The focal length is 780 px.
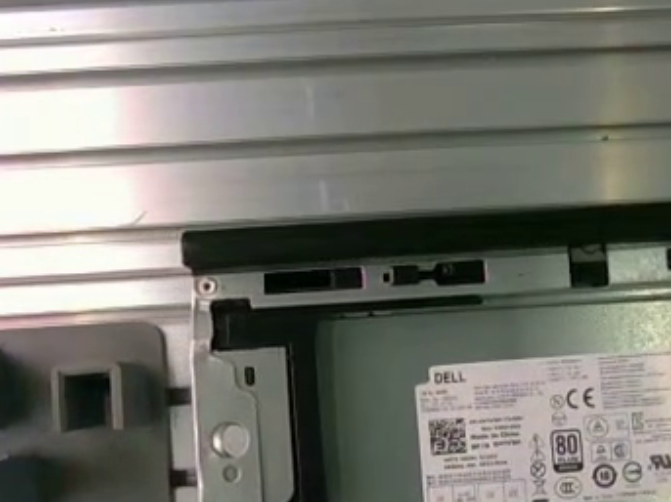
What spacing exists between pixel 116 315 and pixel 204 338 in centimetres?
18.5

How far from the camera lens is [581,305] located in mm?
220

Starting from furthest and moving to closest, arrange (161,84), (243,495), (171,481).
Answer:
(161,84) > (171,481) > (243,495)

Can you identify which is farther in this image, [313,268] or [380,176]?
[380,176]

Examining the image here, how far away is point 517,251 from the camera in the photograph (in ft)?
0.699

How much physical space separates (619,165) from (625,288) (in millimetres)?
192

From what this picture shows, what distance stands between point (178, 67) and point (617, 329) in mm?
261

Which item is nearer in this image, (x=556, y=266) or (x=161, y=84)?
(x=556, y=266)

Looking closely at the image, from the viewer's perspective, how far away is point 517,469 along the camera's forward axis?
0.214m

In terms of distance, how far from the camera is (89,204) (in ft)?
1.260

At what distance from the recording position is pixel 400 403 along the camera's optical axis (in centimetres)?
21.6

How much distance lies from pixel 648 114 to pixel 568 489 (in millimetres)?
244

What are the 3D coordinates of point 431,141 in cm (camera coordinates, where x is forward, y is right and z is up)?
(39.1, 4.7, 5.3)

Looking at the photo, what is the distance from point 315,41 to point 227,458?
0.253 m

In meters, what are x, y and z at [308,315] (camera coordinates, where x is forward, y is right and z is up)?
(0.211, -0.007, -0.018)

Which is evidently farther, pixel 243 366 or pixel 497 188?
pixel 497 188

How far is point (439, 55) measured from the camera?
1.306 feet

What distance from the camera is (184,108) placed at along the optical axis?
39.2 centimetres

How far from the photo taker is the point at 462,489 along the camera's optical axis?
21.3cm

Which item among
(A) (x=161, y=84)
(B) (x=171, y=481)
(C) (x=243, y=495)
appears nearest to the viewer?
(C) (x=243, y=495)

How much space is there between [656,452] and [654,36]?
10.15 inches

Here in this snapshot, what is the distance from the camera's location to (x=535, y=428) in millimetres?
216

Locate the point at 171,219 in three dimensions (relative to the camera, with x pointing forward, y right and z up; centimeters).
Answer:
(38.4, -8.0, 1.5)
